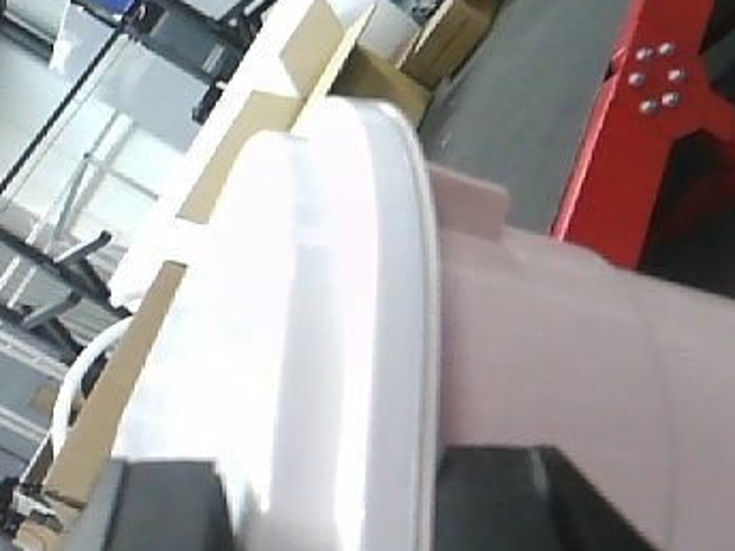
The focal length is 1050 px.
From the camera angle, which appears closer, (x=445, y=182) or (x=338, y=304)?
(x=338, y=304)

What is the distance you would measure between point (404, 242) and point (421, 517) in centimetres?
4.0

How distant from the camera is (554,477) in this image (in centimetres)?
9.9

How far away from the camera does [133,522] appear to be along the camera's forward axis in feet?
0.307

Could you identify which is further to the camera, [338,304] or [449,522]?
[338,304]

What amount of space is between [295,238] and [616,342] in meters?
0.050

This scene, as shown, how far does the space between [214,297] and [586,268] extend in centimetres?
6.3

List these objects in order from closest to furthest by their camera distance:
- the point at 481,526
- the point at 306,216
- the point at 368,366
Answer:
the point at 481,526
the point at 368,366
the point at 306,216

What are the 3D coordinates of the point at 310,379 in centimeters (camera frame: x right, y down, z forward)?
(-0.6, 1.2, 11.9)

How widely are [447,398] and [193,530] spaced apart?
4.8cm

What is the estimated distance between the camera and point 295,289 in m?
0.129

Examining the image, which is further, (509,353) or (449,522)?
(509,353)

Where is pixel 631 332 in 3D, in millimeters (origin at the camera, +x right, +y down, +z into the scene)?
(38, 8, 157)

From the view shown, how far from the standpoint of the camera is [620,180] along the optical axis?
110.7 cm

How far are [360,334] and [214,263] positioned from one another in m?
0.078

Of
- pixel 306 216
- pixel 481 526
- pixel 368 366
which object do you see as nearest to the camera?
pixel 481 526

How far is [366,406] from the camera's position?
0.375ft

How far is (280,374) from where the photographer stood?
119mm

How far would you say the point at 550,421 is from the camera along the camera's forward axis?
5.52 inches

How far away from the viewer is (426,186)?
0.143m

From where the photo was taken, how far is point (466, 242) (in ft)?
0.515

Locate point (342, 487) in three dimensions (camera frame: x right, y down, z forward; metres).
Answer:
(-0.003, 0.021, 0.106)
